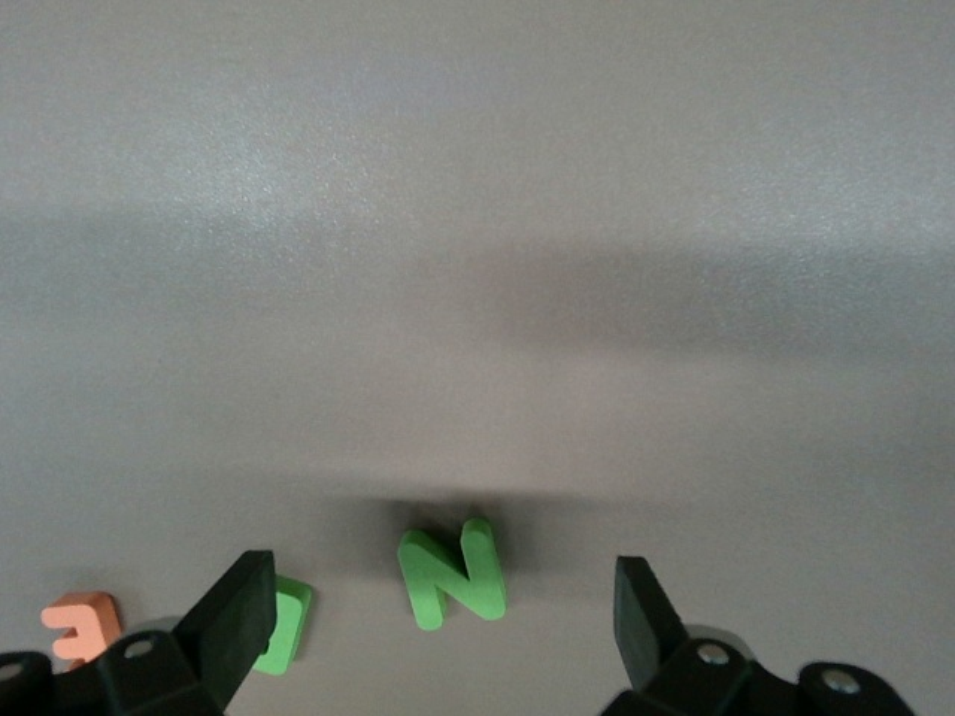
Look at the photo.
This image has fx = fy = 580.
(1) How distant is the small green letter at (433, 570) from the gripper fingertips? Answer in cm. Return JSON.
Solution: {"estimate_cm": 1.8}
